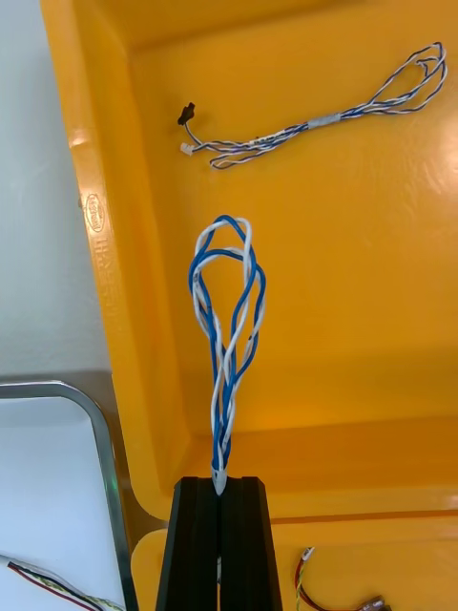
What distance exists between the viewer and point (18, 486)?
0.986 feet

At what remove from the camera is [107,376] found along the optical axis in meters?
0.280

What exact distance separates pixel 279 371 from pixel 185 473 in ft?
0.297

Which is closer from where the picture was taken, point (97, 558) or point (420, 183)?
point (420, 183)

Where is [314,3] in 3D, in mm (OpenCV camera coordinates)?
(56, -180, 221)

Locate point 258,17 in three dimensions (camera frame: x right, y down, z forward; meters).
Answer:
(0.023, -0.175, 0.227)

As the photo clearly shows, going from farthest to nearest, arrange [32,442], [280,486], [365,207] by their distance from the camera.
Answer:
[32,442], [365,207], [280,486]

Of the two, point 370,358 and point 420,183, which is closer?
point 420,183

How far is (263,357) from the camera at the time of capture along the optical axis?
0.862ft

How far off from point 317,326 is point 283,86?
15.4 cm

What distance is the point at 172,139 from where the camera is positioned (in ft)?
0.805

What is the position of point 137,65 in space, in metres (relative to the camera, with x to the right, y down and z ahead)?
(-0.053, -0.155, 0.240)

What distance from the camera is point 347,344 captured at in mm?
255

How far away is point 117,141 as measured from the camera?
0.214 m

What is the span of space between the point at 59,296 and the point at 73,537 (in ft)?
0.649

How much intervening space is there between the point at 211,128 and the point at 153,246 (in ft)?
0.279

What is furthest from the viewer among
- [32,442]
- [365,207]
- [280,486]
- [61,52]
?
[32,442]

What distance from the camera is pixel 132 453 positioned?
8.35 inches

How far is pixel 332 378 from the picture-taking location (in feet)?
0.851

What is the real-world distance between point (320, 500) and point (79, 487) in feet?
0.629

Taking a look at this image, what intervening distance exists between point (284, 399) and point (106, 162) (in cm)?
18.9

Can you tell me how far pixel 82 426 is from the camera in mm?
285

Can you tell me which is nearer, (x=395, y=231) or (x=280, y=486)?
(x=280, y=486)
